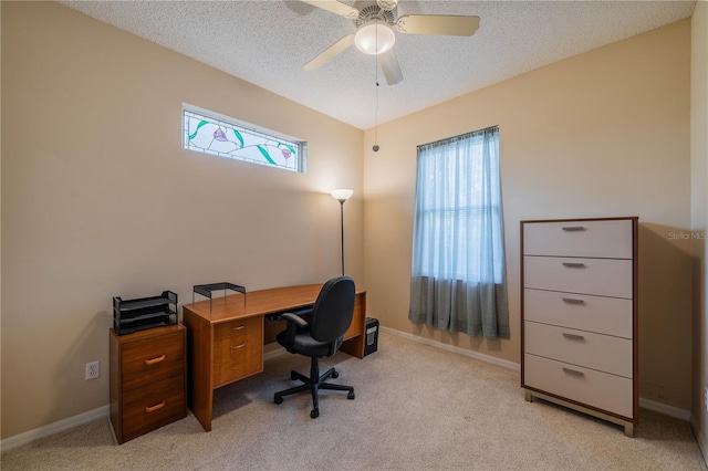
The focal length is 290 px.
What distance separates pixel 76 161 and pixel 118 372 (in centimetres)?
141

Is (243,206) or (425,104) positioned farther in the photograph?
(425,104)

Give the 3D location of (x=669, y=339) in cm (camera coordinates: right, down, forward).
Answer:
(223, 74, 205)

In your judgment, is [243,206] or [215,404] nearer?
[215,404]

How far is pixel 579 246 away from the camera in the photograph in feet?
6.65

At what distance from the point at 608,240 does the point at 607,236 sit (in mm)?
30

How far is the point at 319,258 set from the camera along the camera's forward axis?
3.51m

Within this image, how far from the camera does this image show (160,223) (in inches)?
90.7

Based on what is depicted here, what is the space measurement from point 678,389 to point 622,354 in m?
0.63

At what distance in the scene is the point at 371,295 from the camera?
13.1 feet

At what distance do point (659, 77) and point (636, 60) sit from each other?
0.70 feet

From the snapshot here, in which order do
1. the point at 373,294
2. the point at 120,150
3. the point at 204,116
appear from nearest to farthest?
the point at 120,150 < the point at 204,116 < the point at 373,294

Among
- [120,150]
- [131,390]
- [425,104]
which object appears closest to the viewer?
[131,390]

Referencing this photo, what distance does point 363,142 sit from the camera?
411 centimetres

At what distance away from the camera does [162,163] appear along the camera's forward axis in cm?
232

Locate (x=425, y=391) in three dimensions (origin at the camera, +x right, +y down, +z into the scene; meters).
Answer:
(0.59, 1.29, 2.38)

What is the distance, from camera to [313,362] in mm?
2281

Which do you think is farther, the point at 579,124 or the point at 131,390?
the point at 579,124

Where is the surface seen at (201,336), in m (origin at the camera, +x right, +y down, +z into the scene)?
(-1.04, 0.69, 1.98)

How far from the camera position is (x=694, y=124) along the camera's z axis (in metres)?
1.92

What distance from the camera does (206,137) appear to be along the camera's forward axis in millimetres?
2654

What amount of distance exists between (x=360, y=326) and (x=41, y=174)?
8.88 feet

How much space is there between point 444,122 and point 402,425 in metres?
2.95
